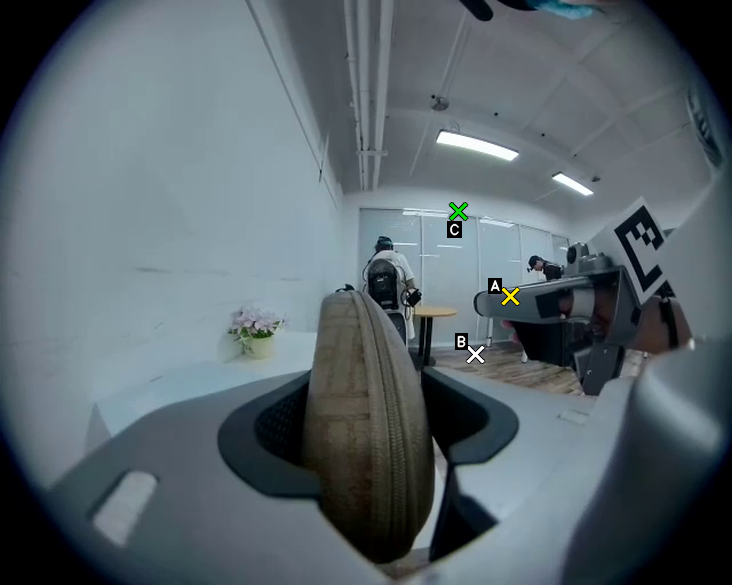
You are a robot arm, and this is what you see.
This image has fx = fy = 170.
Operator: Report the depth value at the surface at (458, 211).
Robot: It's 2.66 m away.
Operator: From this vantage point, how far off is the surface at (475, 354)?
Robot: I'd say 2.24 m.
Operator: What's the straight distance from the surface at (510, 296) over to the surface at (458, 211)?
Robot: Just about 3.21 m.
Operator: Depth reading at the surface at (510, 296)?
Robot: I'd estimate 0.13 m.
